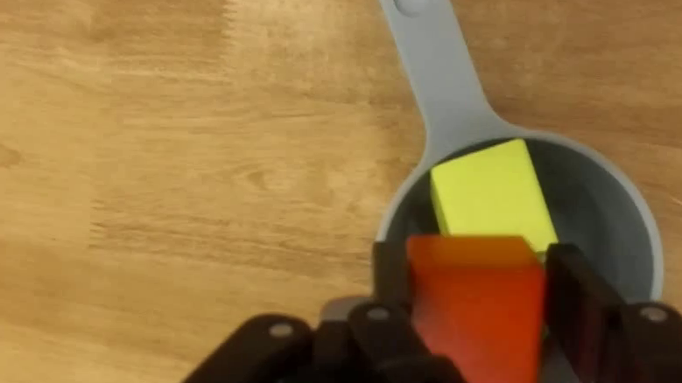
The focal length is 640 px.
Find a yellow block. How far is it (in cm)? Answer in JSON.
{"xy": [495, 192], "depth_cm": 18.9}
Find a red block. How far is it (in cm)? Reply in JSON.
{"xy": [481, 329], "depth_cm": 16.0}
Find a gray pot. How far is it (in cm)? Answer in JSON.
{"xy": [604, 216], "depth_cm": 22.5}
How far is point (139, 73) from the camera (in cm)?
26.1
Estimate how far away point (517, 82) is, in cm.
24.3
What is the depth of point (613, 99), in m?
0.239
